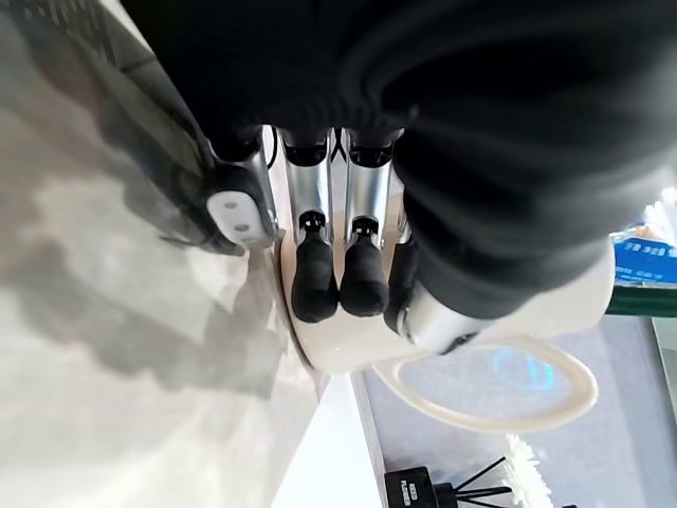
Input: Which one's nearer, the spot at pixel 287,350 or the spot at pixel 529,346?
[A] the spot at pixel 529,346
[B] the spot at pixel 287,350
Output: B
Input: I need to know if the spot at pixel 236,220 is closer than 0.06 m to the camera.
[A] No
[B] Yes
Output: A
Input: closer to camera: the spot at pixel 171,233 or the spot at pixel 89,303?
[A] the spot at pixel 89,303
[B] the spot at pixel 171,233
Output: A
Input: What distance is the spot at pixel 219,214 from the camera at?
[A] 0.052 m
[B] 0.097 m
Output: B
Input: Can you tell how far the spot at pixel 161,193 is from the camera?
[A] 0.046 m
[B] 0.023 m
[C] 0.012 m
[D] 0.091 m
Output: D
